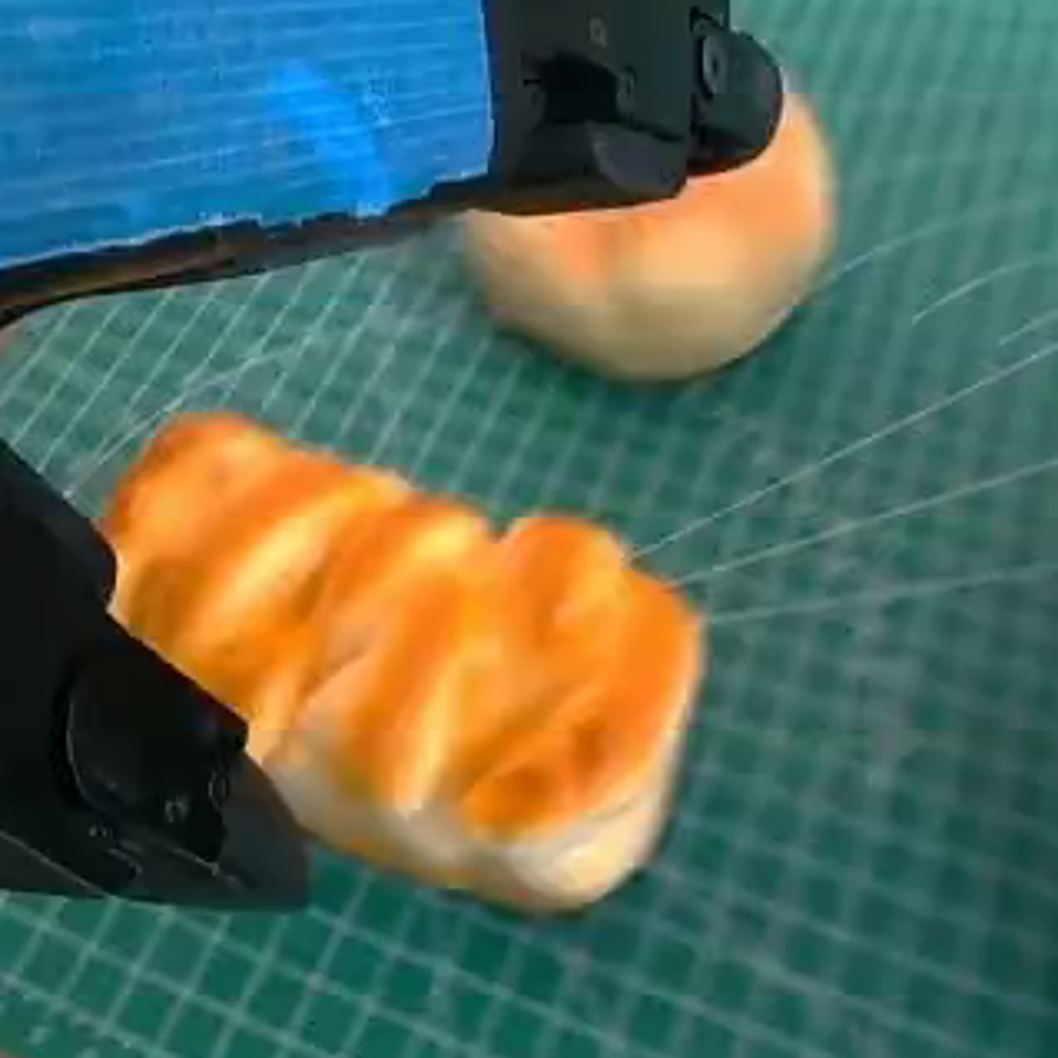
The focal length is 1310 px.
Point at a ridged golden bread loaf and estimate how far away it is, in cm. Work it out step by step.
Position in the image: (402, 684)
Edges: (330, 847), (437, 494)
Apparent size = √((437 - 330)² + (847 - 494)²) = 369 px
Actual size ≈ 5.7 cm
Distance from the camera = focal length × actual size / apparent size = 1310 × 5.7 / 369 = 20.2 cm
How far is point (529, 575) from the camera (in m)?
0.201
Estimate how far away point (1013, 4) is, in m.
0.354
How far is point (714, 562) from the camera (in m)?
0.253
